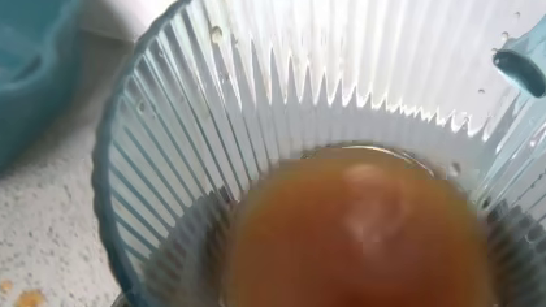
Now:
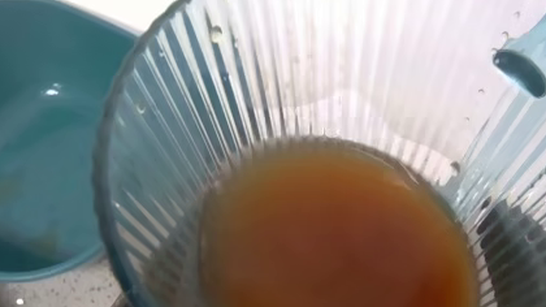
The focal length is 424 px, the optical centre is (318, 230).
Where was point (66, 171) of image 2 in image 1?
out of view
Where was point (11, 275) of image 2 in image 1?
out of view
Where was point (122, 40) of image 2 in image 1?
out of view
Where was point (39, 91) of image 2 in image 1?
out of view
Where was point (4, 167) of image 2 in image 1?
out of view
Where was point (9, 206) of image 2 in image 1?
out of view
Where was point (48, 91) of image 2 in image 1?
out of view
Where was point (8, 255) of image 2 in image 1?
out of view
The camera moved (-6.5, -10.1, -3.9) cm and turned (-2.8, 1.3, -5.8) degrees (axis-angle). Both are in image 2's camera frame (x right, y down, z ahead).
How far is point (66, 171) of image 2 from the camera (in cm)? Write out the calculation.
In image 1: out of view, so can't triangulate
Depth by eye ≈ 36.5 cm
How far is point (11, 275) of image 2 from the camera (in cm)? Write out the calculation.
In image 1: out of view, so can't triangulate
Depth by eye ≈ 25.2 cm
